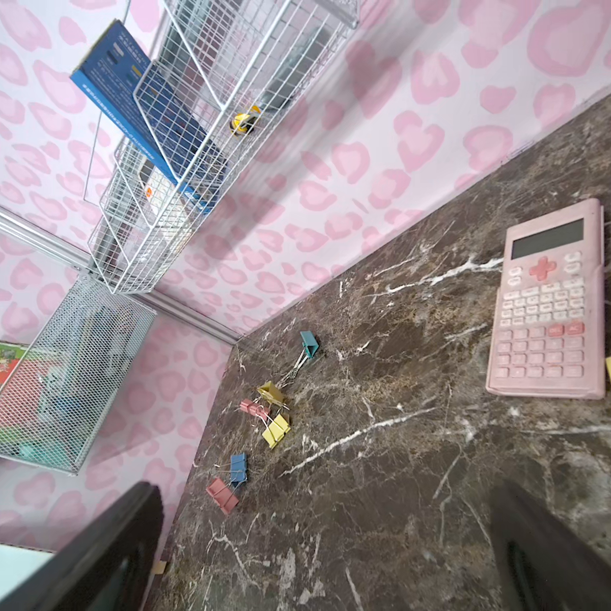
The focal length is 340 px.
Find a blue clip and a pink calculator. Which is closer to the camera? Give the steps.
Blue clip: at (310, 344), depth ≈ 58.0 cm
Pink calculator: at (548, 327), depth ≈ 27.3 cm
Comparison: 27.3 < 58.0
Closer to the camera: pink calculator
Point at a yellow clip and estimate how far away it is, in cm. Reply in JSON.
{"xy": [273, 434], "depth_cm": 55.0}
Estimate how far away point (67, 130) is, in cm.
56.8
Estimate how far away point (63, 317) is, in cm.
70.2
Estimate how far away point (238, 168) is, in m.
0.41
